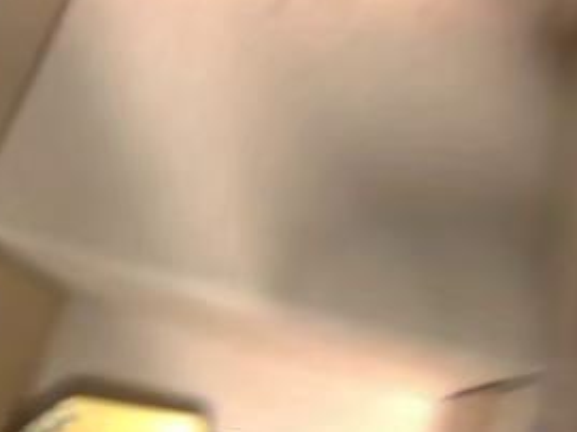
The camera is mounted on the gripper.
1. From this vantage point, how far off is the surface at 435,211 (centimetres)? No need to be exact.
Approximately 24 cm.
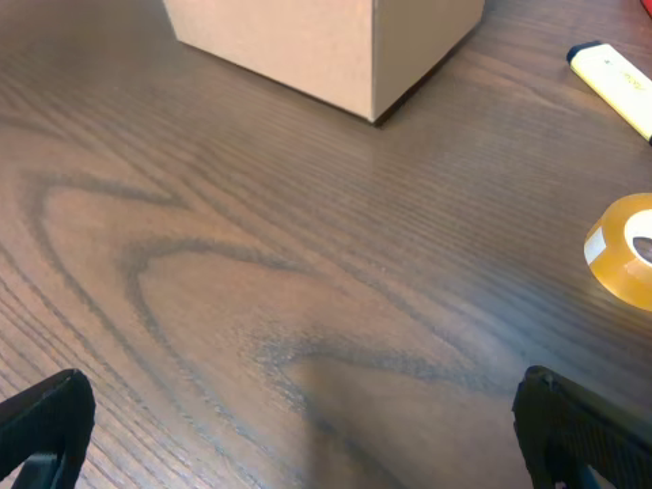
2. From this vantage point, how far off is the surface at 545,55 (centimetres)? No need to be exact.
Approximately 31 cm.
